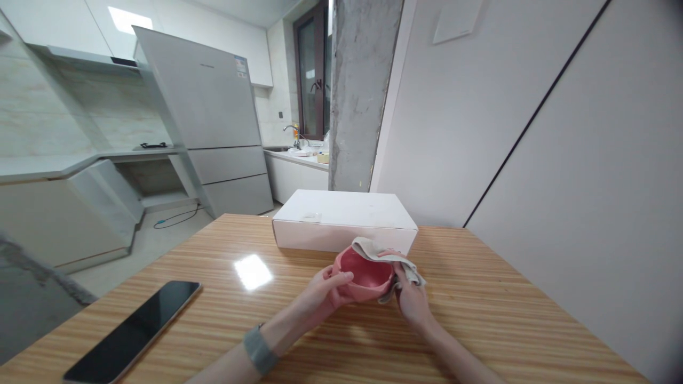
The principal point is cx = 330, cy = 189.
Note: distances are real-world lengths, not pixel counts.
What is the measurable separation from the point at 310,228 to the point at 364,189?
44.2cm

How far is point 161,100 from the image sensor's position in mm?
1032

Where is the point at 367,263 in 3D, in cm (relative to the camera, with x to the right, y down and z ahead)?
(7.4, 19.4, 33.0)

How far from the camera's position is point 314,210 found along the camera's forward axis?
45.3 cm

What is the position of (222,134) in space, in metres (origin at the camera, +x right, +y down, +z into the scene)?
(-0.816, -0.556, 1.257)

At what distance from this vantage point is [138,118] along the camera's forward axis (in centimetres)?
161.8

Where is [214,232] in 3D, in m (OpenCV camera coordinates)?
(-0.365, 0.180, 0.526)

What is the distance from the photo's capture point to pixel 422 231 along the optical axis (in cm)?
55.3

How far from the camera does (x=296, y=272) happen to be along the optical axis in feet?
1.238

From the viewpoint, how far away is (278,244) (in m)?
0.451

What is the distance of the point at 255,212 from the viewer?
1.668 m

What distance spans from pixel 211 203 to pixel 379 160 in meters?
1.520

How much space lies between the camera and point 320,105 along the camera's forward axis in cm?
183.9

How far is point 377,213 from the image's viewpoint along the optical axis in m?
0.442

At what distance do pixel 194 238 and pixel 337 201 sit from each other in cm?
45.8

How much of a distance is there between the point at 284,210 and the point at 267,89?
249.7cm

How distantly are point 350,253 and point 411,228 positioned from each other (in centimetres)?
16.2

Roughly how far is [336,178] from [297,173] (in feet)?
2.011
